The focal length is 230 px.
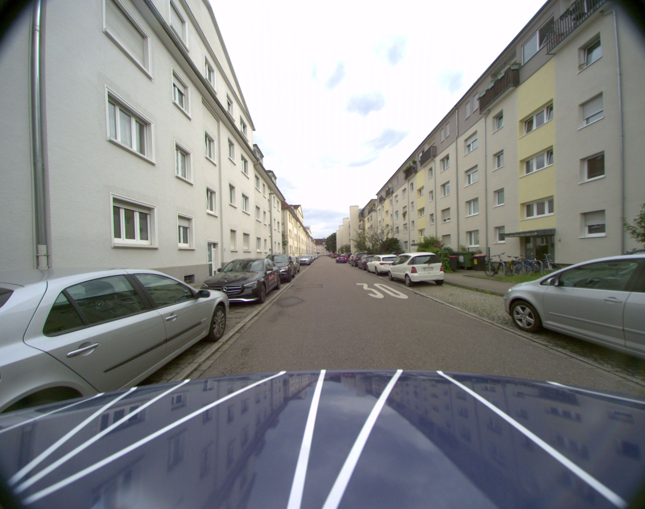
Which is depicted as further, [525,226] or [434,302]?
[525,226]

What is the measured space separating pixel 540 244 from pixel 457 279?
24.9 ft

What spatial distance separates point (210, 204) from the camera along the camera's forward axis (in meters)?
13.4

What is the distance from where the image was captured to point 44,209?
505 centimetres

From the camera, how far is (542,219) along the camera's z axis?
1339 cm

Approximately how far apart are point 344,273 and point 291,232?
2862 centimetres

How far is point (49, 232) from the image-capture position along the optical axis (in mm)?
5108

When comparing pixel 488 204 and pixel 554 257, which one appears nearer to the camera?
pixel 554 257

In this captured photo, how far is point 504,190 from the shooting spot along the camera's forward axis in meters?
16.5

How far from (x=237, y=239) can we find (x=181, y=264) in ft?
21.9

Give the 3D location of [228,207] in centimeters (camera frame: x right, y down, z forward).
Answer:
(-622, -324, 1483)

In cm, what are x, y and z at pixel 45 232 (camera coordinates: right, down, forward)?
(-622, -56, 507)

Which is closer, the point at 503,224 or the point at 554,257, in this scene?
the point at 554,257

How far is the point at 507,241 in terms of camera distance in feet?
52.3

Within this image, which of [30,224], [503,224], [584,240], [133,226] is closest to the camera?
[30,224]

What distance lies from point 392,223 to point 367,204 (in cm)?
2363

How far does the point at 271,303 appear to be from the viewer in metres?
7.93

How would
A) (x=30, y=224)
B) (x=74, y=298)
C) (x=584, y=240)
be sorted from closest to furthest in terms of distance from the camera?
1. (x=74, y=298)
2. (x=30, y=224)
3. (x=584, y=240)

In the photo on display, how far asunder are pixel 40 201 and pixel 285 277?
869cm

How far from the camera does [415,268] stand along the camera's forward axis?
10.3 meters

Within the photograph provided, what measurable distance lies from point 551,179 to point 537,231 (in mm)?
2944

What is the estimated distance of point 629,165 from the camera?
9.53m

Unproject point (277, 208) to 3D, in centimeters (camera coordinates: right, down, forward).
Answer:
(-652, -687, 3203)
